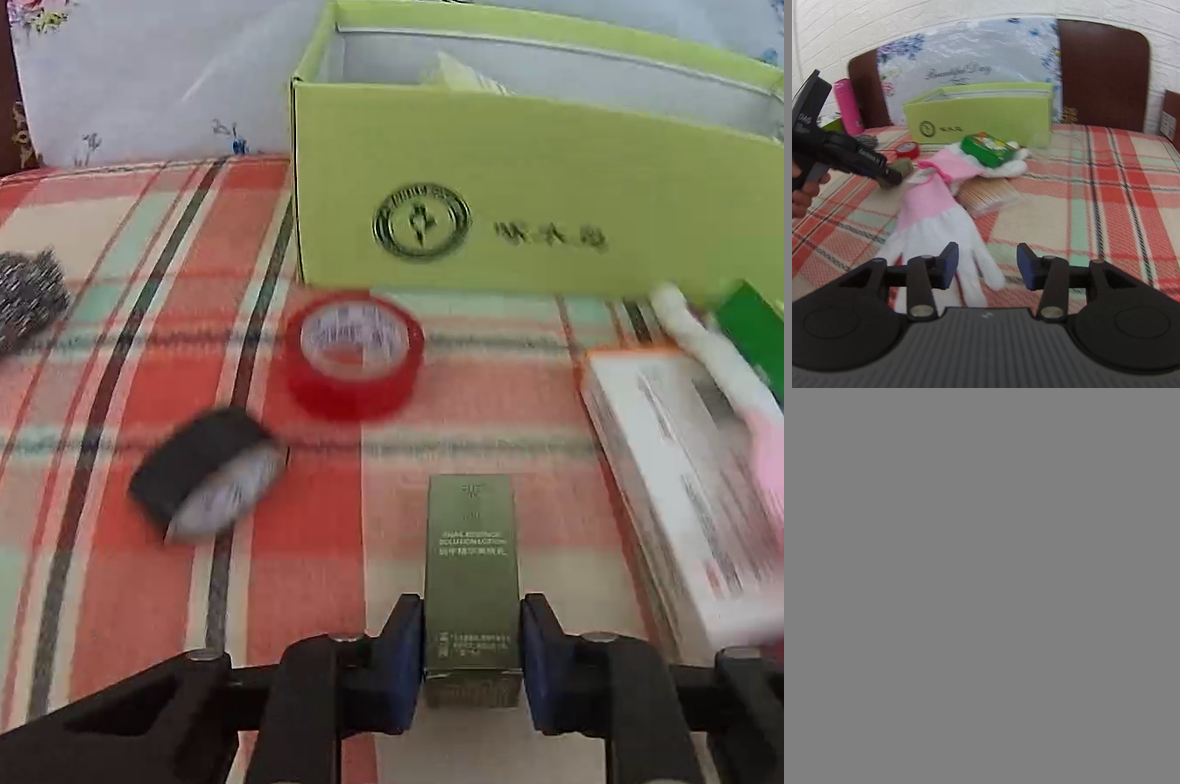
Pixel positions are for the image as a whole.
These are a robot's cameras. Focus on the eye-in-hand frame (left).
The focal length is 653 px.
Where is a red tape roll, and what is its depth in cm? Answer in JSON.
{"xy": [355, 354], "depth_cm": 20.7}
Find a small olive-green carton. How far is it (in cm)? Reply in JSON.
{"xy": [471, 559], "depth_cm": 14.7}
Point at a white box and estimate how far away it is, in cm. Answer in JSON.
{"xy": [693, 490], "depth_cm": 18.2}
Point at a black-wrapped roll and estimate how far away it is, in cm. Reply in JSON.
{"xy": [211, 472], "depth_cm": 16.3}
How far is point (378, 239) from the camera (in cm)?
23.5
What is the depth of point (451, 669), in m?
0.125
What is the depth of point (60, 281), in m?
0.214
